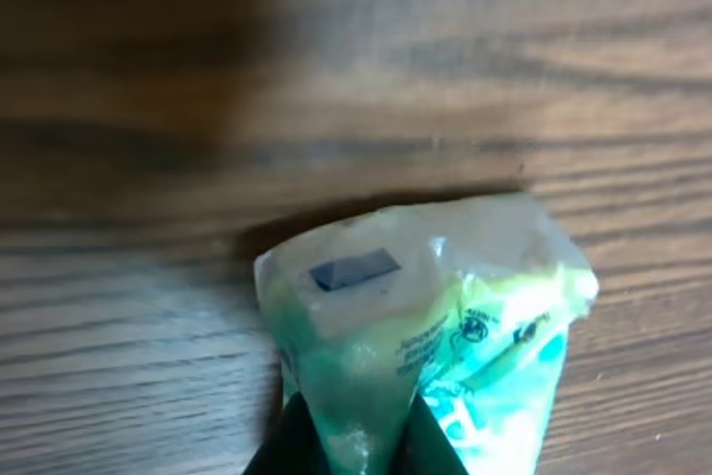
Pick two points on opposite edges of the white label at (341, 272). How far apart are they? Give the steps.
True size ≈ 1.2 cm
Opposite edges: (314, 280), (393, 260)
Apparent size = √((393 - 314)² + (280 - 260)²) = 81 px
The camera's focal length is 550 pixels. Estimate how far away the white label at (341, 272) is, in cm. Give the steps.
Distance from the camera = focal length · true size / apparent size = 550 · 1.2 / 81 = 8.1 cm
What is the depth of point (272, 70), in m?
0.076
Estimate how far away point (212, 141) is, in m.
0.080
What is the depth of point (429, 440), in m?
0.074
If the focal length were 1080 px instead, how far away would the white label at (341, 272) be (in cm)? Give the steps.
Distance from the camera = focal length · true size / apparent size = 1080 · 1.2 / 81 = 16.0 cm
